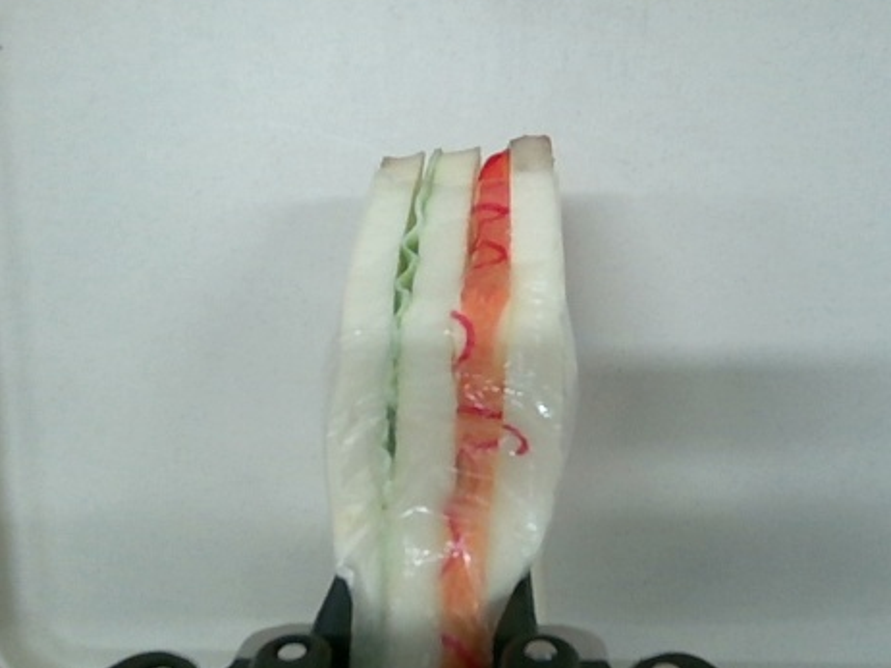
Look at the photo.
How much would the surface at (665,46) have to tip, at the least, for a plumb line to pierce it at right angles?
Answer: About 0 degrees
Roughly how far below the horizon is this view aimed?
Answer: About 81 degrees
